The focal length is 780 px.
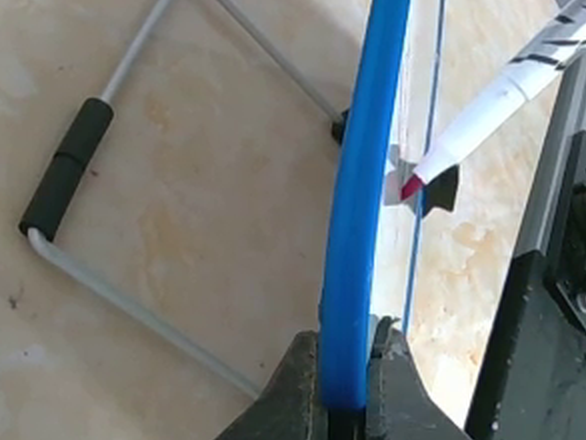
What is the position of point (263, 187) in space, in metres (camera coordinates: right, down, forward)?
(-0.012, -0.013, 0.321)

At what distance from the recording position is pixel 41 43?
0.262 metres

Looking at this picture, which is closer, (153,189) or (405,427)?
(405,427)

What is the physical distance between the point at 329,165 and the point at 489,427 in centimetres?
15.6

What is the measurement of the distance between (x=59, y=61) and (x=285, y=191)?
0.107m

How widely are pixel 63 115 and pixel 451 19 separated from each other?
0.336 metres

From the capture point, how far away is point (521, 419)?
41.0cm

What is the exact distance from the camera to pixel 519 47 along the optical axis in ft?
1.990

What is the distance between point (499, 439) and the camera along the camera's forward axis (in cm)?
38.7

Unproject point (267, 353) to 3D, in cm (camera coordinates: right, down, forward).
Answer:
(-0.9, 5.0, 29.2)

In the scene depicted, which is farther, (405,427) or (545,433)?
(545,433)

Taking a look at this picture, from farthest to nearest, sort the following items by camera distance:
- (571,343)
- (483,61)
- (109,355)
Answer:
1. (483,61)
2. (571,343)
3. (109,355)

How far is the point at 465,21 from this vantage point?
0.540 m

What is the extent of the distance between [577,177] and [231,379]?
1.260ft

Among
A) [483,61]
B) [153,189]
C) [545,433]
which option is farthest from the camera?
[483,61]

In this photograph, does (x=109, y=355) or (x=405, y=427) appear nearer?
(x=405, y=427)

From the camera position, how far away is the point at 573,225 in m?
0.534

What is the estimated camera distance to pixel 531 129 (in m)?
0.569

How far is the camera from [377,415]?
3.86 inches

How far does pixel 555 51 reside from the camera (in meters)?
0.168

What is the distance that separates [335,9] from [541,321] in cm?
21.9

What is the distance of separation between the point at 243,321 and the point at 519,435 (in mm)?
196

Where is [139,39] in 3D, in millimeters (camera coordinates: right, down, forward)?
(-56, -66, 294)
